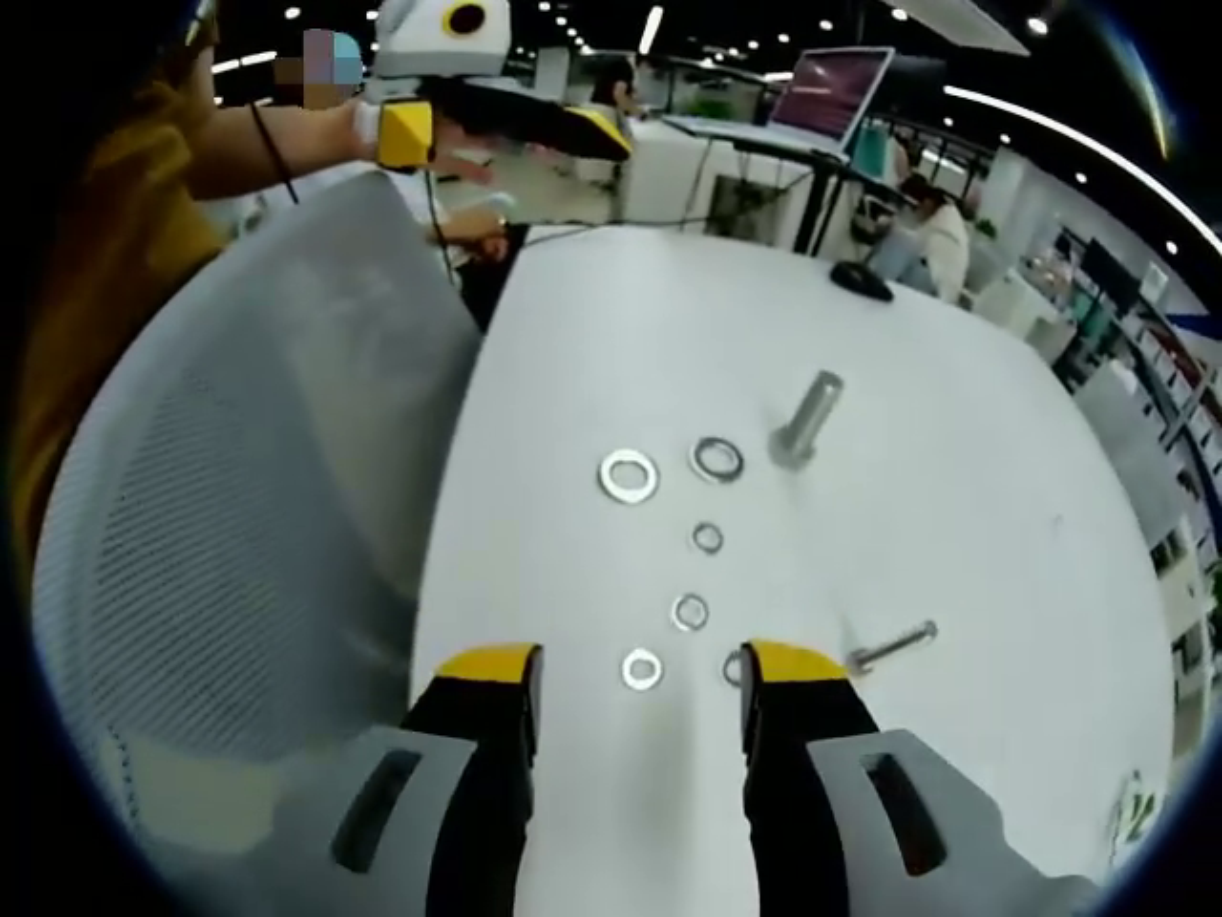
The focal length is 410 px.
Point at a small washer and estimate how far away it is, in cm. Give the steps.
Location: (625, 457)
Edges: (598, 476), (657, 476)
Size in the image = 657 - 598 = 59 px
Actual size: about 3.4 cm
Distance = focal length * actual size / size in the image = 410 * 3.4 / 59 = 23.6 cm
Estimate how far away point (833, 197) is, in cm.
144.7
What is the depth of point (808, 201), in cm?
64.7
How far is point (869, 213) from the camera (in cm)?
202.4
